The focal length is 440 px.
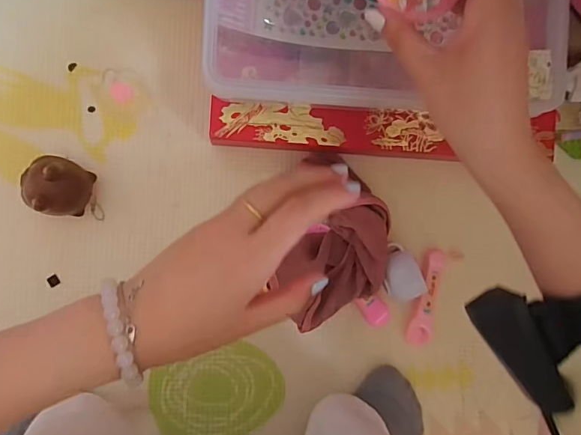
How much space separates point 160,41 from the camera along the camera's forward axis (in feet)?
1.362

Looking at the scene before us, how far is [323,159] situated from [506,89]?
225 mm

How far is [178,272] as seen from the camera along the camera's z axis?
0.755 ft

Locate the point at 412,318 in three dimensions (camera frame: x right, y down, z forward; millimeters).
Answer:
(128, 105, 478)

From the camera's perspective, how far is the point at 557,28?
33.5cm

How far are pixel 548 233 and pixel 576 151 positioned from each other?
1.001 ft

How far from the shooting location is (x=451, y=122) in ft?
0.859

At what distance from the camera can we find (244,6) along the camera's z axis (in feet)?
1.052

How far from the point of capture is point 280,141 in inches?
15.02

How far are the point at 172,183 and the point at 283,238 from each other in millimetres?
245

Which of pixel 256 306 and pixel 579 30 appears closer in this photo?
pixel 256 306

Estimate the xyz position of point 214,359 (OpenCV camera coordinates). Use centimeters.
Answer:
(-8.0, 14.4, 46.4)

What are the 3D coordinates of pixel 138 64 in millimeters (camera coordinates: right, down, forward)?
(-153, -155, 420)

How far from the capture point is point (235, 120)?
0.372 metres

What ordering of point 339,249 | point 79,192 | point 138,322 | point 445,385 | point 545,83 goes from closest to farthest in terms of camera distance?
1. point 138,322
2. point 545,83
3. point 79,192
4. point 339,249
5. point 445,385

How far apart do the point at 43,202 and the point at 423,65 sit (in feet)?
1.079

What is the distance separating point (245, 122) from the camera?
0.374 m

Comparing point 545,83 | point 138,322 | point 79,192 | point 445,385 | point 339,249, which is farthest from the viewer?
point 445,385

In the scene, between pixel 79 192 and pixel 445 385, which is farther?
pixel 445 385

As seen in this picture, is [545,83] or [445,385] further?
[445,385]

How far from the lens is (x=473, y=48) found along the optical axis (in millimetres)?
236

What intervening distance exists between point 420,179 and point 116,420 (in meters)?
0.372

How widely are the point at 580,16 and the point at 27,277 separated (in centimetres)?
59.3
